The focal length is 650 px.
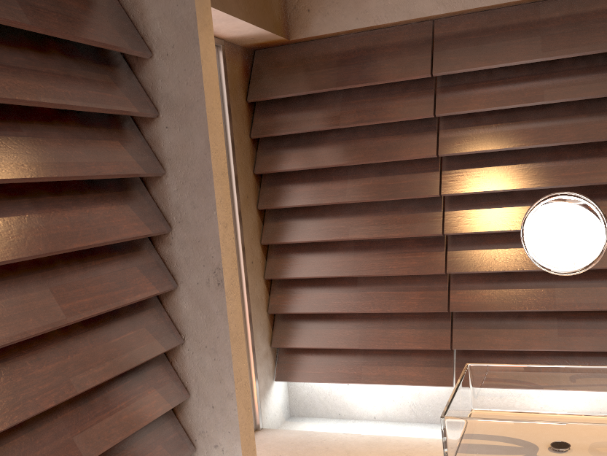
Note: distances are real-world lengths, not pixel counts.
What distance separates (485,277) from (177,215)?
165 centimetres

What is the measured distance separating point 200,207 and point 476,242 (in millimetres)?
1553

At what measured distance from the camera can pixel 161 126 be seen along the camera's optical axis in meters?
2.14

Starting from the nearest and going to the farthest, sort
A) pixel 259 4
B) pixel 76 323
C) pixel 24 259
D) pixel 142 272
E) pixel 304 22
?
1. pixel 24 259
2. pixel 76 323
3. pixel 142 272
4. pixel 259 4
5. pixel 304 22

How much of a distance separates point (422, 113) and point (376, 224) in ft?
1.94

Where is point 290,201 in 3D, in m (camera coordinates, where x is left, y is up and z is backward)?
(0.07, 0.14, -3.40)

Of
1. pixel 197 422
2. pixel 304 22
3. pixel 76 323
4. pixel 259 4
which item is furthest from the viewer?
pixel 304 22

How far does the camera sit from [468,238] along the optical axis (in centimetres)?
314

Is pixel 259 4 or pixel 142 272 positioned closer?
pixel 142 272

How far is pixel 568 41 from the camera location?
9.32ft

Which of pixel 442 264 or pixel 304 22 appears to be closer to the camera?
pixel 442 264

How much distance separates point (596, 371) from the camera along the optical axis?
1.39 m

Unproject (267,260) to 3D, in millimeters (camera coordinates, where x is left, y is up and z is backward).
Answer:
(194, -179, -3527)

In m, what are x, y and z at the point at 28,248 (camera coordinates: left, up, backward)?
(0.67, -0.05, -1.60)

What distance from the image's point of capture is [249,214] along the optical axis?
134 inches

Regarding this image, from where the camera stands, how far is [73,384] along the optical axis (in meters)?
1.72

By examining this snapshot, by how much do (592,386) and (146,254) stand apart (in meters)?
1.39

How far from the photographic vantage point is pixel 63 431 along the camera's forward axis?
5.66 ft

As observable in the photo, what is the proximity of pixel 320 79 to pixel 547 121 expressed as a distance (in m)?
1.12

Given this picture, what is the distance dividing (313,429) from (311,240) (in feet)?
3.39

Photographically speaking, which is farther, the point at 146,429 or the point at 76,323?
the point at 146,429

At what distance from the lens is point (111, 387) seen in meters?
1.94

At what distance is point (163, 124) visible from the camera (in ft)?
7.00
